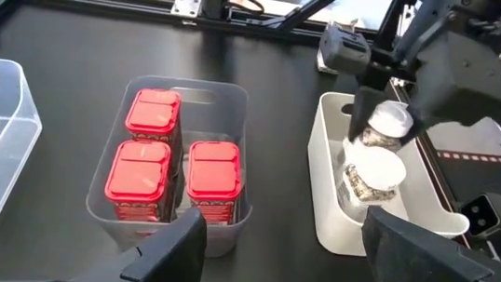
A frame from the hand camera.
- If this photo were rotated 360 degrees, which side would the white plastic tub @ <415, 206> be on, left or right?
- right
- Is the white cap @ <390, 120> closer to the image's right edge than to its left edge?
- yes
